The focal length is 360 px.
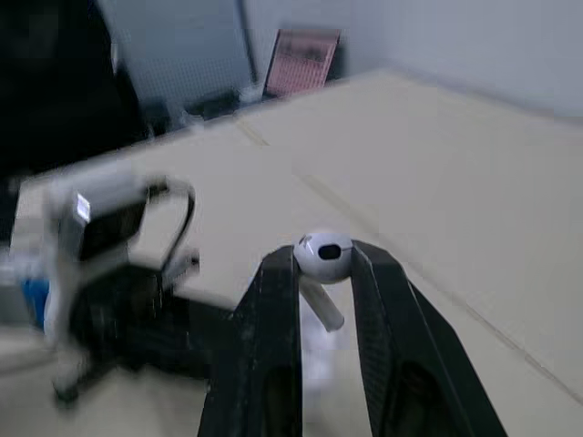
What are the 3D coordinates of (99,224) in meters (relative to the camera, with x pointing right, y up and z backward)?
(-0.093, -0.003, -0.175)

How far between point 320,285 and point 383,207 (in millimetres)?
325

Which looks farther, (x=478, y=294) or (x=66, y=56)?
(x=66, y=56)

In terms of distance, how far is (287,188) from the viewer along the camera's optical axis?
46.2 cm

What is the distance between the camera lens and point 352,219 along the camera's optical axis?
0.402 meters

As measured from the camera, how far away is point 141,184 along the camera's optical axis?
7.58 inches

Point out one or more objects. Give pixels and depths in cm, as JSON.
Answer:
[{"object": "white earbud", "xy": [322, 256], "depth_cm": 9.4}]

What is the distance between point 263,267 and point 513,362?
10.55 inches

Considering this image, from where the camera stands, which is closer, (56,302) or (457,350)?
(457,350)

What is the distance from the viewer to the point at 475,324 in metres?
0.290

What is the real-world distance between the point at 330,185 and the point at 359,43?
0.546 metres

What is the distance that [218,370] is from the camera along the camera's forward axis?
2.32 inches

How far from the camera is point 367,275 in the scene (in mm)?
80

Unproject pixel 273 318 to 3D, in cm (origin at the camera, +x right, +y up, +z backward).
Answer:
(-0.3, -1.8, -6.5)

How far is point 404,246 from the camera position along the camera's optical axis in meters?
0.363

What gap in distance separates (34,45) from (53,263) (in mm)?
926

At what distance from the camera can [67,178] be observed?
0.575 feet

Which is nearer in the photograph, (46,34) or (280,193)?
(280,193)
